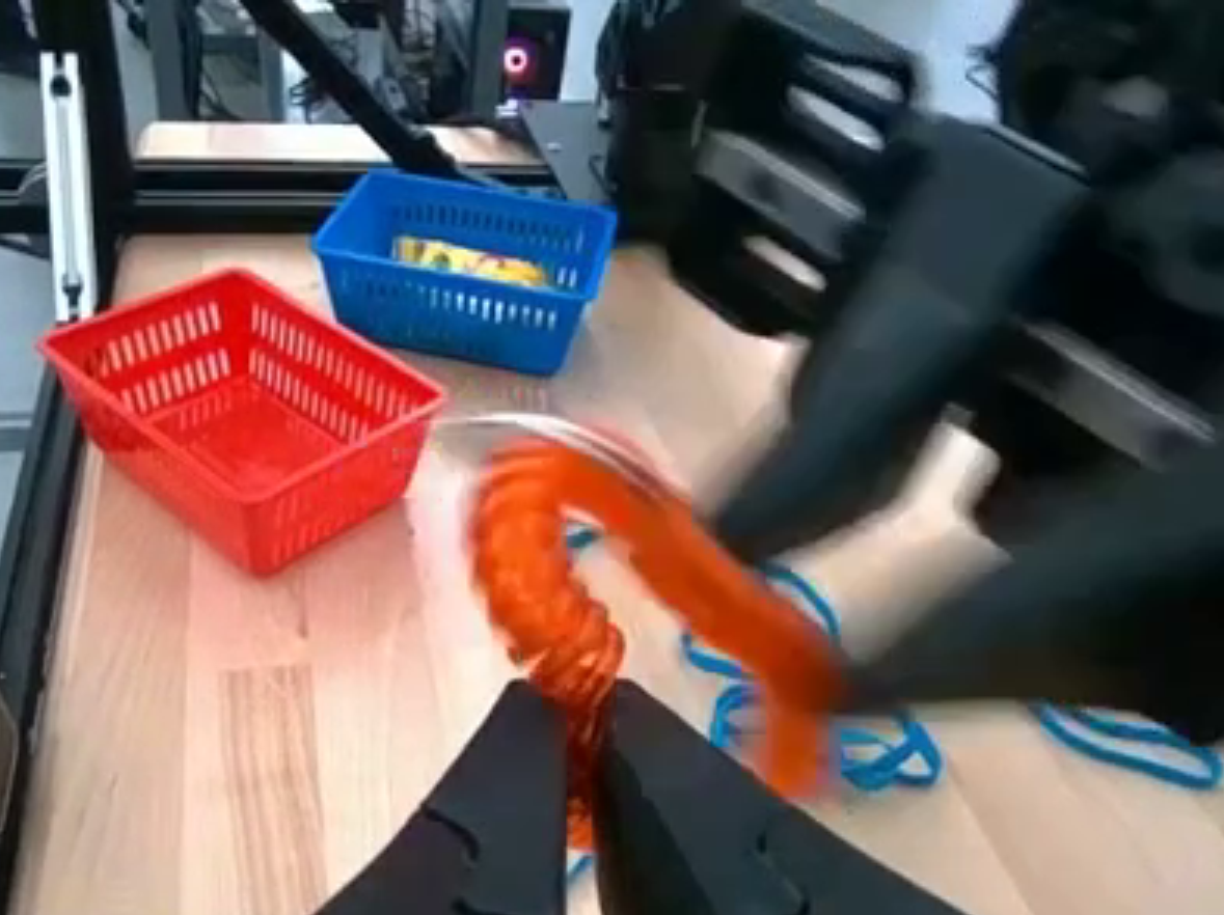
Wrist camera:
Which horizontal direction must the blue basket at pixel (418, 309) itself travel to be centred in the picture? Right.
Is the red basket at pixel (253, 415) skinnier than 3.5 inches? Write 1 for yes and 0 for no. 0
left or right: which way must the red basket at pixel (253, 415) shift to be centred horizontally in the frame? Right.
